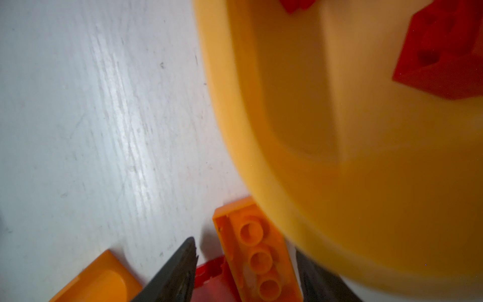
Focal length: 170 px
Straight-line range from the fingertips to the red lego at <440, 64>: 12.0 cm.
The yellow tub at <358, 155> lies at roughly 9.4 cm from the camera.
Relative to where the gripper currently aims, the orange brick at <252, 240> lies 0.6 cm right and 0.5 cm up.
In the photo, the yellow tub is found to the right of the gripper.
